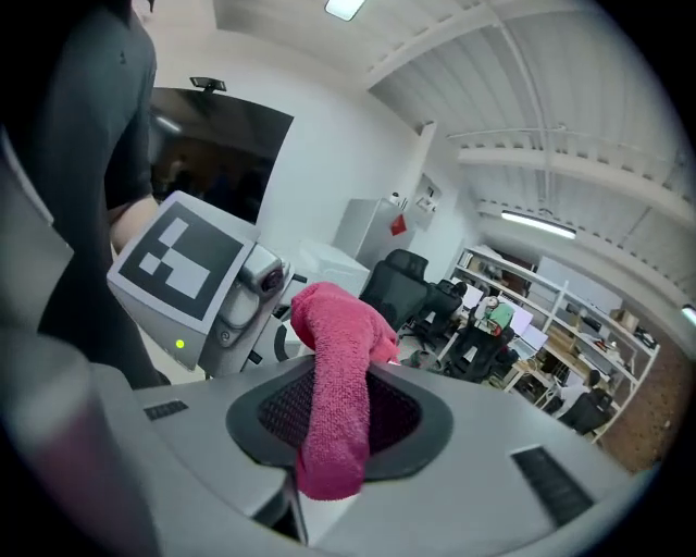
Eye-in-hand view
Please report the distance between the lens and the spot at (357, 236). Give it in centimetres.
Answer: 137.4 centimetres
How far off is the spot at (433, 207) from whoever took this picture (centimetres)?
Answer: 190.0 centimetres
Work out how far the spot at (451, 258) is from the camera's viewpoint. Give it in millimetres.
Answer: 2737 millimetres
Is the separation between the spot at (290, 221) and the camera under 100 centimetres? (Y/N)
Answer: N
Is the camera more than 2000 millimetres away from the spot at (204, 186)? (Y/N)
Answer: N
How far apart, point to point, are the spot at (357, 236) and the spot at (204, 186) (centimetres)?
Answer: 115.1 centimetres
